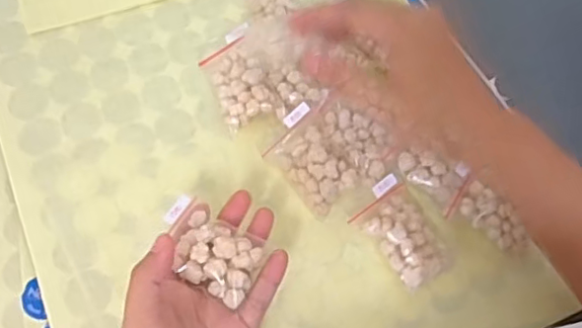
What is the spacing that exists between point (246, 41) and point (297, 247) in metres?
0.155

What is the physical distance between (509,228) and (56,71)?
1.112ft

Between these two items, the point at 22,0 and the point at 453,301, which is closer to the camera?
the point at 453,301

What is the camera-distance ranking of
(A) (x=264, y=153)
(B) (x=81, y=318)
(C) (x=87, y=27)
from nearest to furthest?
(B) (x=81, y=318) < (A) (x=264, y=153) < (C) (x=87, y=27)

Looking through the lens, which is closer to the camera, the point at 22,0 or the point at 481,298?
the point at 481,298

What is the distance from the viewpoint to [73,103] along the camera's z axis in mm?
430

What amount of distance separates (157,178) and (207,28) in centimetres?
12.8

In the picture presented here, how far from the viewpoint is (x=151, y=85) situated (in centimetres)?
44.0

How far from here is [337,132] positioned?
16.03 inches

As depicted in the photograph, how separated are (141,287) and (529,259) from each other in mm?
249

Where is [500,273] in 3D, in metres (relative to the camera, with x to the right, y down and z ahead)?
(0.139, 0.072, 0.393)

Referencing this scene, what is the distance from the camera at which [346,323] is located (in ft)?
1.232

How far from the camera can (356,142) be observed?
1.334ft

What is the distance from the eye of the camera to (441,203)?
398 mm

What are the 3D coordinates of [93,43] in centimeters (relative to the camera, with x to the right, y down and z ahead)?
(-15.0, -9.1, 45.2)

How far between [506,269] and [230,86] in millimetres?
225

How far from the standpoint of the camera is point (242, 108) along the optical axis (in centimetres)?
41.2

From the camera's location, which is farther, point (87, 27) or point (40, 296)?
point (87, 27)

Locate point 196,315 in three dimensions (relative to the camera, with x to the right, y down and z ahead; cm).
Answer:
(-5.1, 8.2, 32.3)

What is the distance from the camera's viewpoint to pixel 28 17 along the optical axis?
45.9 centimetres

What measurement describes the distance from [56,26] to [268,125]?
0.186m

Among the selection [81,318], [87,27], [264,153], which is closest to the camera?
[81,318]

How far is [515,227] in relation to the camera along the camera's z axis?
15.28 inches
